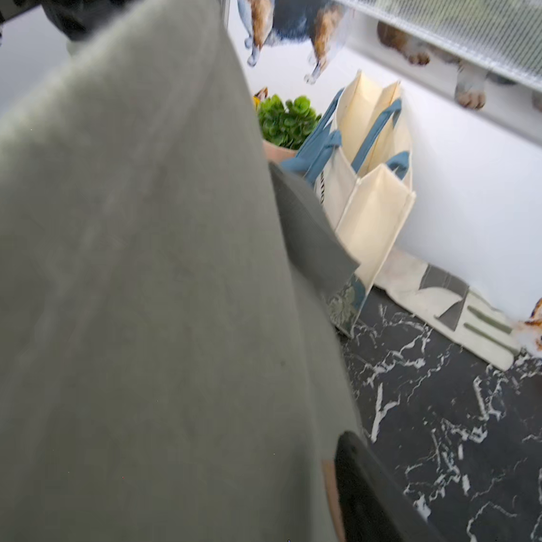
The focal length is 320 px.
| end effector lateral offset to the bag at column 379, row 194 (meters; positive means left) | -0.141 |
| TCP approach offset of the bag at column 379, row 194 (meters) | 0.294 |
